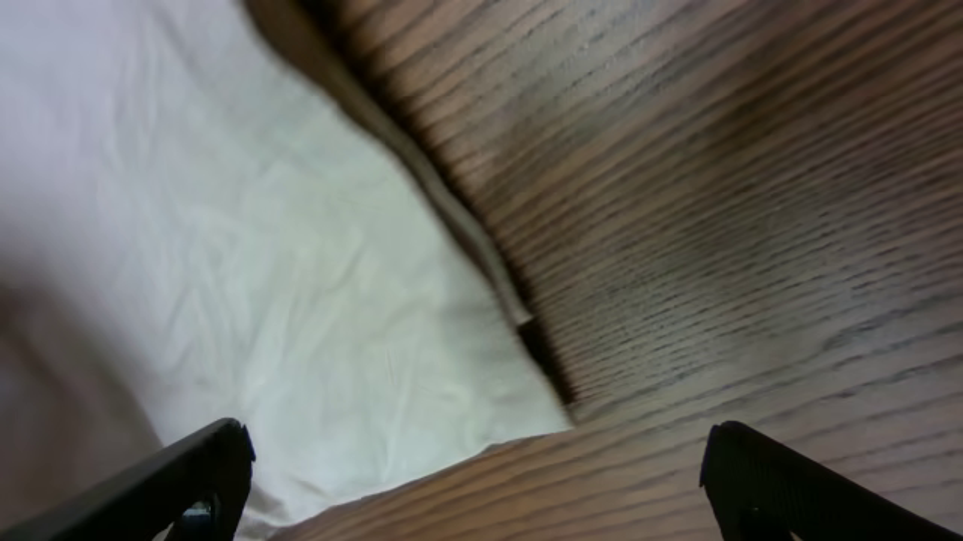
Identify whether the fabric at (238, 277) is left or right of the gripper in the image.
Left, as far as I can tell.
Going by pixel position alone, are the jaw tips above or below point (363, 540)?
The jaw tips appear above point (363, 540) in the picture.
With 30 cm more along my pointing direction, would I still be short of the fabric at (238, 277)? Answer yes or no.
no
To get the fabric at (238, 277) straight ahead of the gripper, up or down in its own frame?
It's down in the gripper's frame.
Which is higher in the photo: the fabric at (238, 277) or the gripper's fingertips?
In the photo, the fabric at (238, 277) appears higher than the gripper's fingertips.
